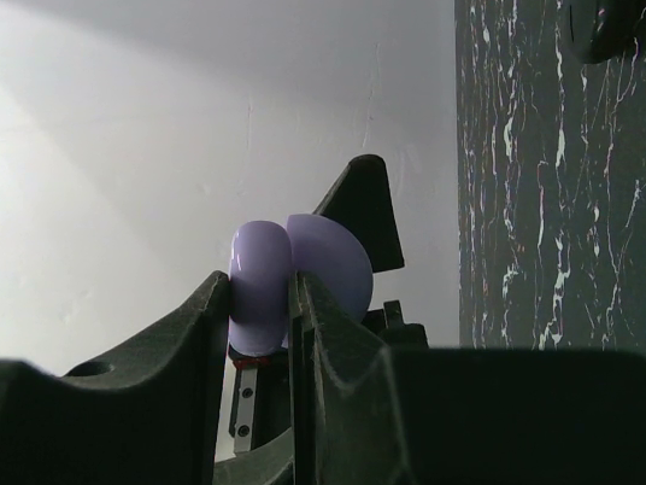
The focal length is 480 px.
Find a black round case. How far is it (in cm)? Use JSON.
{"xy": [605, 10], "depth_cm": 23.4}
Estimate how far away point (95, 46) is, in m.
0.80
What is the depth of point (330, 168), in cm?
77.1
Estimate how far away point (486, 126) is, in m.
0.53
